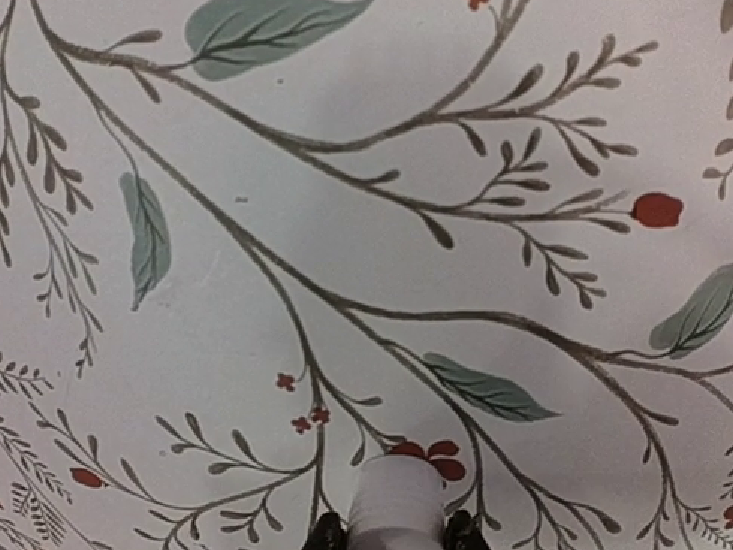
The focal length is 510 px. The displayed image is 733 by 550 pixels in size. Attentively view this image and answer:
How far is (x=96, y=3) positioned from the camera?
0.077 meters

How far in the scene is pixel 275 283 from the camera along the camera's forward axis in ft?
0.301

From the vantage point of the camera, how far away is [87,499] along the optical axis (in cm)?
12.4

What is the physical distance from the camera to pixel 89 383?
107mm

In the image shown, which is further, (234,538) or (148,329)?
(234,538)

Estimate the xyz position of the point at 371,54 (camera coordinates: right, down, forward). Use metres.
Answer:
(0.001, -0.035, 0.076)

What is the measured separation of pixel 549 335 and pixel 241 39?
0.246 feet

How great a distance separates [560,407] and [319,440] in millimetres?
50

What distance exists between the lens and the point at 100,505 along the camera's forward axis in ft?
0.406

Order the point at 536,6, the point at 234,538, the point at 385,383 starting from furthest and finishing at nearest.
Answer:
the point at 234,538, the point at 385,383, the point at 536,6

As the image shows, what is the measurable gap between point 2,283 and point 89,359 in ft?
0.097

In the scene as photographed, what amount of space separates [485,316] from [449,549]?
4.6cm

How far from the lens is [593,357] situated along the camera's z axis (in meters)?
0.089

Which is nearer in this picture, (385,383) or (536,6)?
(536,6)

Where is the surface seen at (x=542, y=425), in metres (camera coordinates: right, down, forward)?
(0.035, 0.030, 0.096)

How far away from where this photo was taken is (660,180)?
0.251 feet

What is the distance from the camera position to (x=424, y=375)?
95 millimetres

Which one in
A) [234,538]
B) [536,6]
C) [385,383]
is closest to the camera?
[536,6]

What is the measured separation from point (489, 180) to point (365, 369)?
1.65 inches

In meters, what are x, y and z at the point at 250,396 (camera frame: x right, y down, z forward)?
(-0.024, 0.025, 0.101)

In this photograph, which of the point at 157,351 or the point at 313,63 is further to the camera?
the point at 157,351

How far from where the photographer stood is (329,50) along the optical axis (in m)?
0.077

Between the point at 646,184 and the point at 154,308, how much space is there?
0.095m
